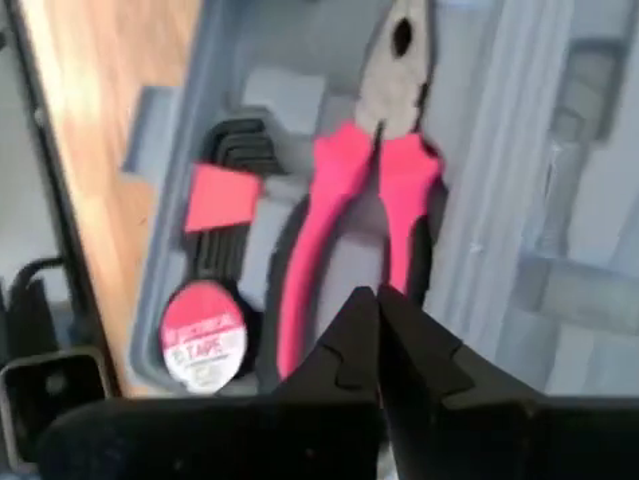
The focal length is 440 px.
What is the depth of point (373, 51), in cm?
15.1
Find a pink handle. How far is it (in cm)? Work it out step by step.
Position in the image: (408, 163)
Edges: (410, 135), (410, 264)
Size in pixels = 264 − 135 = 129 px
Actual size ≈ 4.3 cm
Distance from the camera = focal length × actual size ÷ size in pixels = 440 × 4.3 ÷ 129 = 14.7 cm
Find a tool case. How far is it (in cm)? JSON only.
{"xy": [596, 313], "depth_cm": 12.8}
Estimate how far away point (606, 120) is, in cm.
13.0
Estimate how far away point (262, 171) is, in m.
0.170
